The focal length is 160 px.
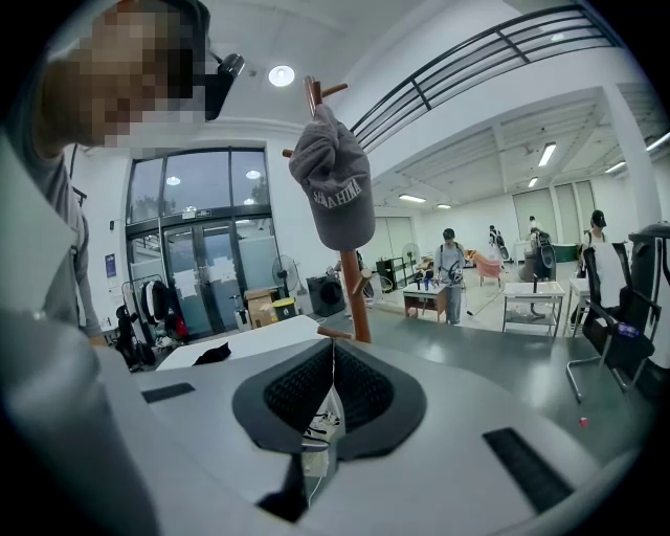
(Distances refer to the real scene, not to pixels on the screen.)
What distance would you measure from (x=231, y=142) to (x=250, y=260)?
9.824ft

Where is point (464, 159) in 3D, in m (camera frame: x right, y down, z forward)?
(2.184, -1.785, 1.958)

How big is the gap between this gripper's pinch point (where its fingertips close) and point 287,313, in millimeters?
3013

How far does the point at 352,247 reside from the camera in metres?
0.291

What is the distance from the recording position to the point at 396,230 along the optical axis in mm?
5544

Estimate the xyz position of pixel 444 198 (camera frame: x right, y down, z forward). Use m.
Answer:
(3.483, -2.121, 4.298)

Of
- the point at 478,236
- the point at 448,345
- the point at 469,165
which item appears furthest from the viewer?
the point at 478,236

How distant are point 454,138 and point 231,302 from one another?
4694mm

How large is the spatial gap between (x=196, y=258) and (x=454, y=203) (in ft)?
25.353

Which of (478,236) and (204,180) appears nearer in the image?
(204,180)

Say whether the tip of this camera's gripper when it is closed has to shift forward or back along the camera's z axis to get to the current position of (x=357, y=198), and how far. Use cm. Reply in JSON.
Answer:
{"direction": "forward", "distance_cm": 13.3}

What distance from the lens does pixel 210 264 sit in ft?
9.386

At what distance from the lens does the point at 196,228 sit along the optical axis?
2.697 metres

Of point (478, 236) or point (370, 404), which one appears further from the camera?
point (478, 236)

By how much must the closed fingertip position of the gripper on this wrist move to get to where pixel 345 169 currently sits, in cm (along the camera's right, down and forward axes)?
(2.2, -19.7, 11.1)

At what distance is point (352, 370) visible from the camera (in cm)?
8.2

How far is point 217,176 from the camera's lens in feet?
9.487

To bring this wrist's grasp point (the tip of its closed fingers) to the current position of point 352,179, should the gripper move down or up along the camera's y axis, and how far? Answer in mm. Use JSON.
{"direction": "up", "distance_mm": 178}

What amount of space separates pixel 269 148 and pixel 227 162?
1093 mm

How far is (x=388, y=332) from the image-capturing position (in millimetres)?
2131

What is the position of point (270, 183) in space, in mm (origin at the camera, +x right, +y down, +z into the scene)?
(-1511, -1864, 3281)

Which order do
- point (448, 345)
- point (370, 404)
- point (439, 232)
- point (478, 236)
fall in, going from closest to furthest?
point (370, 404)
point (448, 345)
point (478, 236)
point (439, 232)

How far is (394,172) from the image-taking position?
2273mm

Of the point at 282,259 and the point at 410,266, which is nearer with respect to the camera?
the point at 282,259

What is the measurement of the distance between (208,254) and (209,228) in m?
0.570

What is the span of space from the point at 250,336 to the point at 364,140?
11.200 ft

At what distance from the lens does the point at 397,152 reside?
6.372ft
